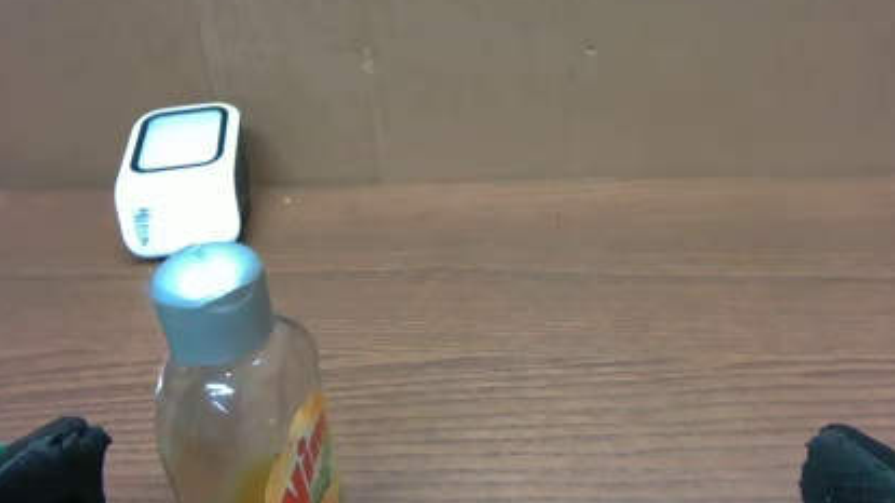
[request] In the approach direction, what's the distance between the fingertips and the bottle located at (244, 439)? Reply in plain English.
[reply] Along the gripper's pointing direction, the bottle located at (244, 439) lies ahead of the fingertips by 0.083 meters.
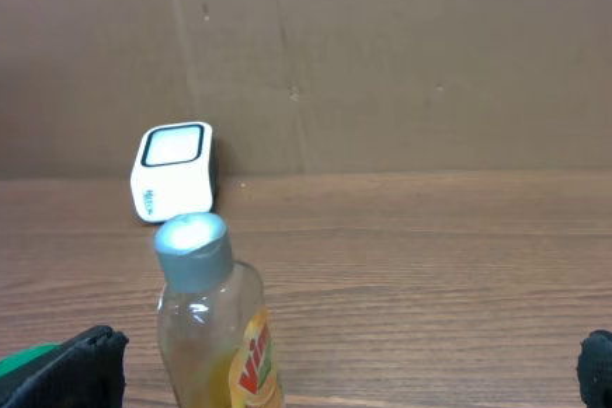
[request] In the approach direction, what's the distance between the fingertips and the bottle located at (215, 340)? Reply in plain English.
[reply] Along the gripper's pointing direction, the bottle located at (215, 340) lies ahead of the fingertips by 0.083 meters.
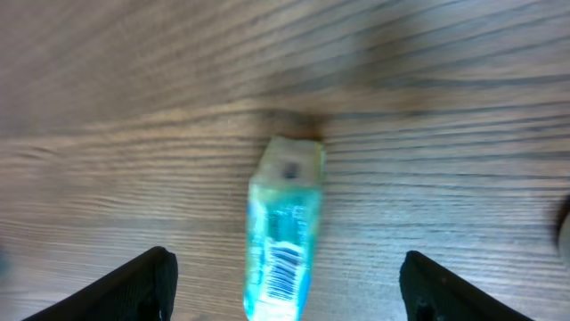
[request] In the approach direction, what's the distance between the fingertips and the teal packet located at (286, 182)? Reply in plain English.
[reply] Along the gripper's pointing direction, the teal packet located at (286, 182) lies ahead of the fingertips by 0.028 meters.
